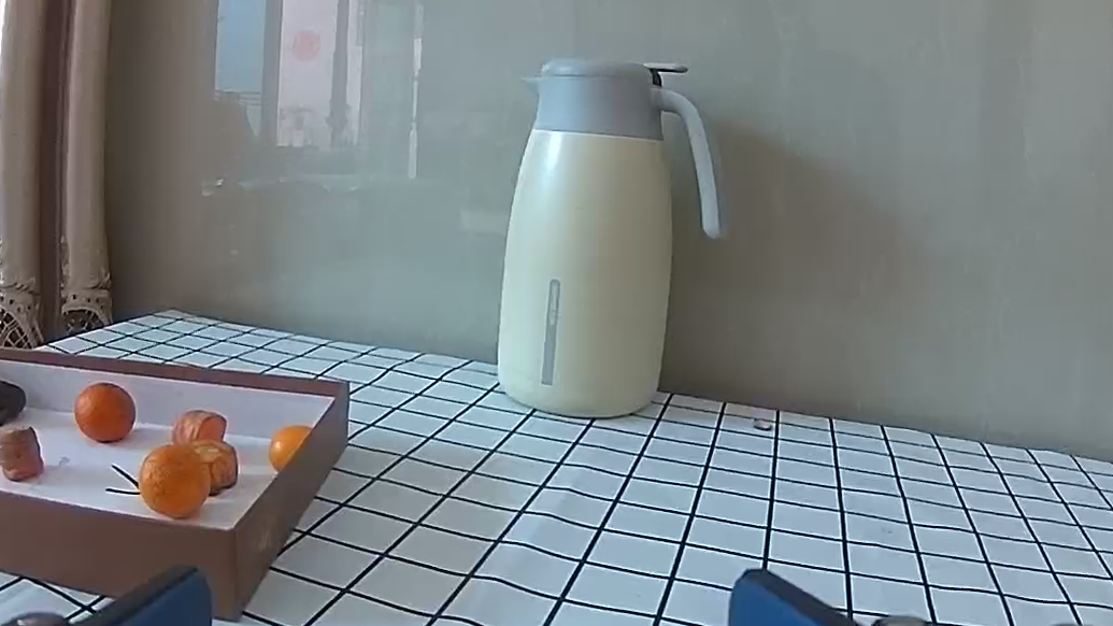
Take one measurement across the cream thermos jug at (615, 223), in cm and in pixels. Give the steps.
Physical size ≈ 27.4 cm
Endpoints: (583, 415), (642, 64)
Size in the image = √((642 - 583)² + (415 - 64)²) = 356 px
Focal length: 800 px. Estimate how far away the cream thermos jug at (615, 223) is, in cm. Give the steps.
Depth = focal length × physical size / size in the image = 800 × 27.4 / 356 = 61.6 cm
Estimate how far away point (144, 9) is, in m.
0.842
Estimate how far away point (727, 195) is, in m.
0.661
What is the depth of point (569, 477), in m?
0.518
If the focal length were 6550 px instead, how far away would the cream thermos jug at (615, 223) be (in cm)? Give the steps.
Depth = focal length × physical size / size in the image = 6550 × 27.4 / 356 = 504.1 cm
